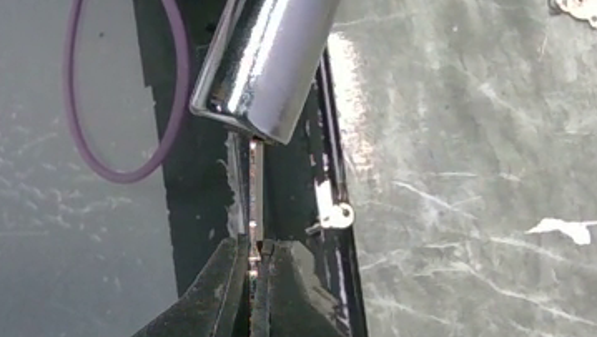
Which is at a greater distance from the camera, the spot at (92, 224) or the spot at (504, 143)?
=> spot at (92, 224)
Who's farther from the camera here, the spot at (228, 258) or the spot at (351, 203)?
=> spot at (351, 203)
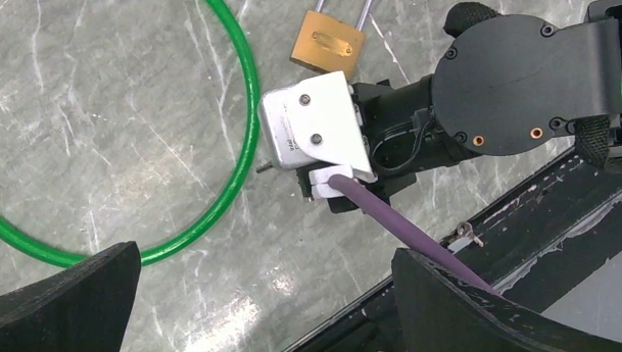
Which is at a greater distance from the camera, the spot at (575, 18) or the spot at (294, 31)?
=> spot at (575, 18)
Who's farther from the camera here, the spot at (344, 330) or the spot at (481, 303)?
=> spot at (344, 330)
